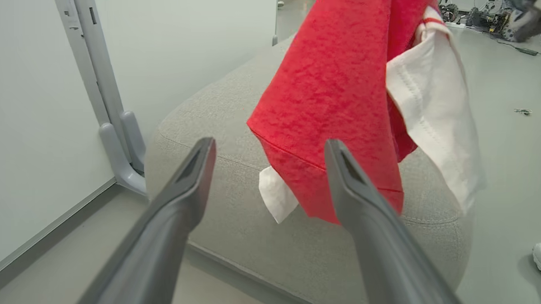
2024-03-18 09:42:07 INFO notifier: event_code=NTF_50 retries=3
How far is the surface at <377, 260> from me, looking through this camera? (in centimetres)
Depth: 6.7 cm.
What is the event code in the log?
The event code is NTF_50.
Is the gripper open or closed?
The gripper is open.
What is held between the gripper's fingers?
Nothing is held between the gripper's fingers.
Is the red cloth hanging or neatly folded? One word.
Hanging
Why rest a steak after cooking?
Resting a steak helps it keep its juices when it is cut.
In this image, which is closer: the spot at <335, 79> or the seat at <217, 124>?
the spot at <335, 79>
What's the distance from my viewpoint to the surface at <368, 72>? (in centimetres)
It's roughly 17.4 cm from the lens.
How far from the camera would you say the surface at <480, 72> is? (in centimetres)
Roughly 173.4 cm.
